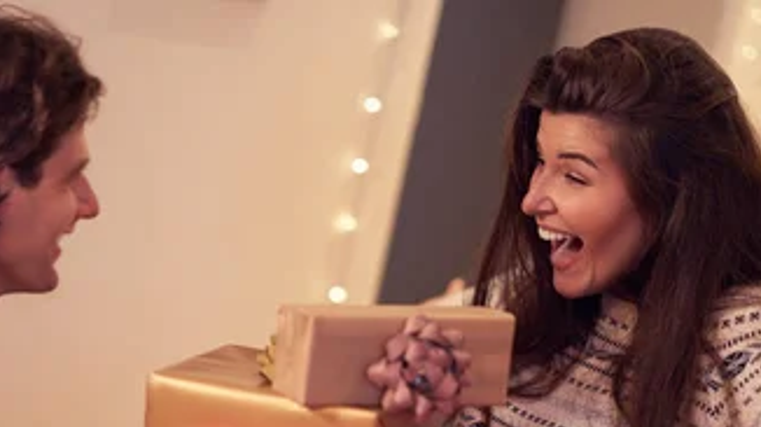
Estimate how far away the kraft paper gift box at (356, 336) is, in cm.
265.3
